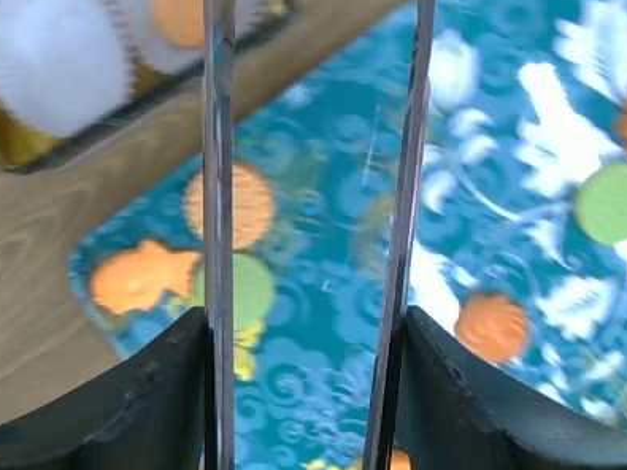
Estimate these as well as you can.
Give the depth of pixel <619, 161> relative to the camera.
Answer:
13.1 inches.
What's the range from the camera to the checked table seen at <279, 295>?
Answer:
Checked table not found.
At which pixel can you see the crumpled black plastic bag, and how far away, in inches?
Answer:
No crumpled black plastic bag visible.
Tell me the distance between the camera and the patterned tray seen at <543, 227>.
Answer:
13.4 inches.
